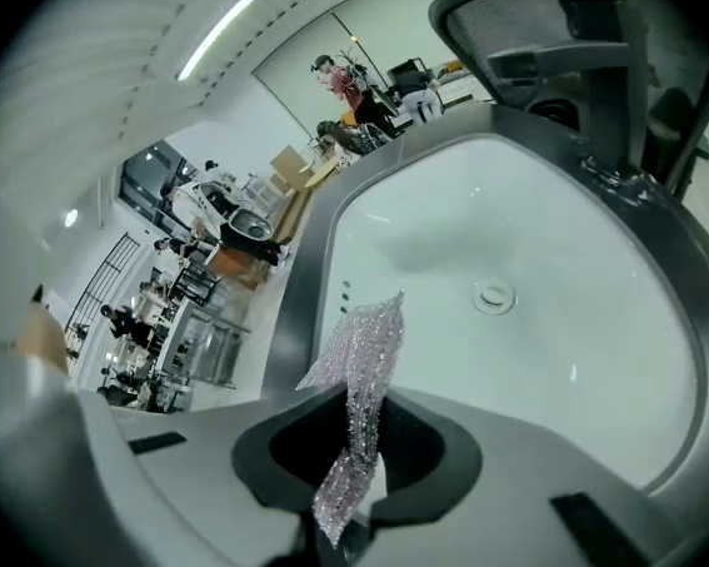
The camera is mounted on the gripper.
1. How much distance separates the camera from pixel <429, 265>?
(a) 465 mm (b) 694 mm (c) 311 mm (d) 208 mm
c
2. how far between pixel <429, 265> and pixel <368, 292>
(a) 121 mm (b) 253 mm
a
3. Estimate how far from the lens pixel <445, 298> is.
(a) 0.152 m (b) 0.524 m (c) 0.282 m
c
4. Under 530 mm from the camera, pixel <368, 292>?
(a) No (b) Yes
b
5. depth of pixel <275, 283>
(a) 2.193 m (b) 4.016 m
a
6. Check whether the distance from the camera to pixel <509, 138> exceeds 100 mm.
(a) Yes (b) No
a
